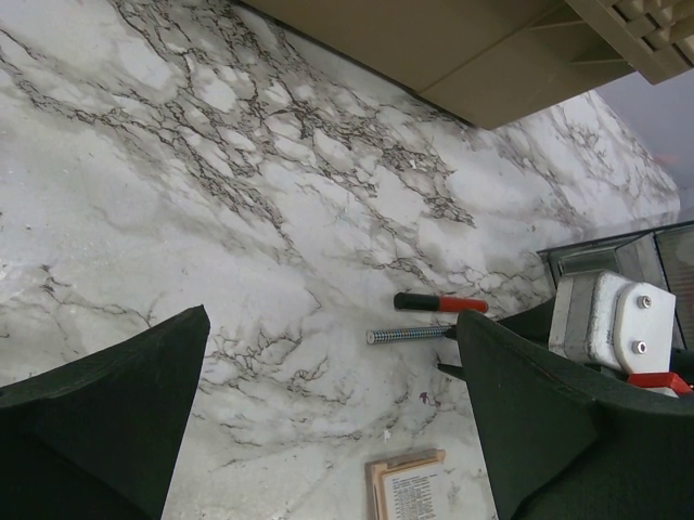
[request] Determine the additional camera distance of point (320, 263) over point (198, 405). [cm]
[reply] roughly 6.2 centimetres
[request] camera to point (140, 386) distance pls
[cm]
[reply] roughly 10.2 centimetres
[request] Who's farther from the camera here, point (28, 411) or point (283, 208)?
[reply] point (283, 208)
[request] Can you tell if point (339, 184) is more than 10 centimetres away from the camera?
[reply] yes
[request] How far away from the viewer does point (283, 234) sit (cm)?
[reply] roughly 28.7 centimetres
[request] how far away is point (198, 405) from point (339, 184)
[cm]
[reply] roughly 18.0 centimetres
